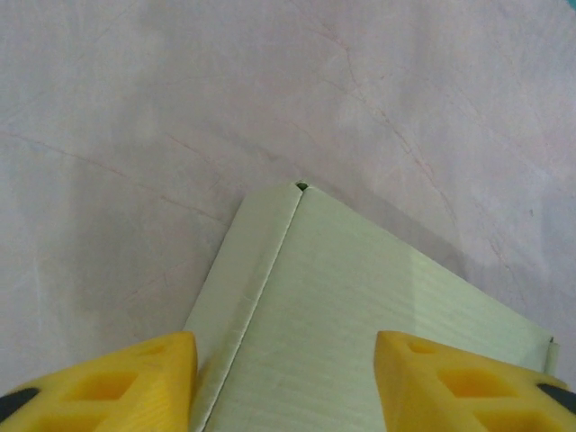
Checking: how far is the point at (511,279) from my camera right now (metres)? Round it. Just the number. 0.21
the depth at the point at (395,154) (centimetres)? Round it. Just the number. 18
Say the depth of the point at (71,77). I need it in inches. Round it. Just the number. 5
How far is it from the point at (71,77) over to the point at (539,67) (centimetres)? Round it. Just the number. 29
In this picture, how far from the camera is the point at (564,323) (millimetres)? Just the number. 234
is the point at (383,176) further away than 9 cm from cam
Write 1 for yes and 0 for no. 1
